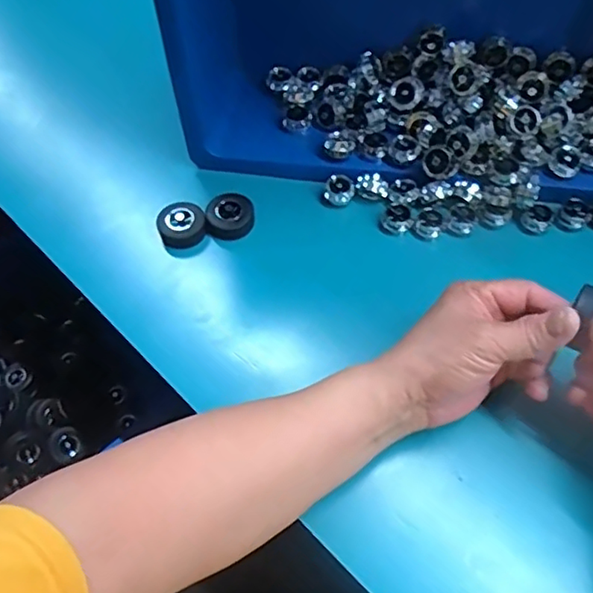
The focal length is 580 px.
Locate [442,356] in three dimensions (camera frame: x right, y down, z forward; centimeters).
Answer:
(8.3, 3.4, 32.8)

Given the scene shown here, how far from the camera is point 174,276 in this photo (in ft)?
1.489

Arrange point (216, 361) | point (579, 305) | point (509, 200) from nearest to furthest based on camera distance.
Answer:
point (579, 305)
point (216, 361)
point (509, 200)

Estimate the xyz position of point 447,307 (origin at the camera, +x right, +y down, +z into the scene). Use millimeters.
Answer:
(91, 7, 352)

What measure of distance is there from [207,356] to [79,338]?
0.341 metres

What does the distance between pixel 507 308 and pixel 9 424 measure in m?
0.513

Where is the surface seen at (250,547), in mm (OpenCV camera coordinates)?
(-26, 145, 335)

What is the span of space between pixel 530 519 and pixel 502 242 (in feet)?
0.697

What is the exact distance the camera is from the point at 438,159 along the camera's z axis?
45.0 cm

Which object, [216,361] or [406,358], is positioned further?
[216,361]

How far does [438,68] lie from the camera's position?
502 mm

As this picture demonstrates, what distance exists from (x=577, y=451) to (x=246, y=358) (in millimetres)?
224

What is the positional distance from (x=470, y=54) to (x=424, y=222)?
0.146 metres

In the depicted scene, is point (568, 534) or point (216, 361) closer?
point (568, 534)

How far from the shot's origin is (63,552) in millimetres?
271

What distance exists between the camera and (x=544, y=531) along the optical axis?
1.105 ft

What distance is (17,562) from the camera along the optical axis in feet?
0.845

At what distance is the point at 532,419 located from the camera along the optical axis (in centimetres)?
36.5

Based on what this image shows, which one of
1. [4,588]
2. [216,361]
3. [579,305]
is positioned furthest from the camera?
[216,361]

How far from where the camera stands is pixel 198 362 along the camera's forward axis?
0.402 metres

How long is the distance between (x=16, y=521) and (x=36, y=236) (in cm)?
20.4

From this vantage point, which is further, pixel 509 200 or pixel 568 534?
pixel 509 200

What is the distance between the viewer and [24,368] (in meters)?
0.661
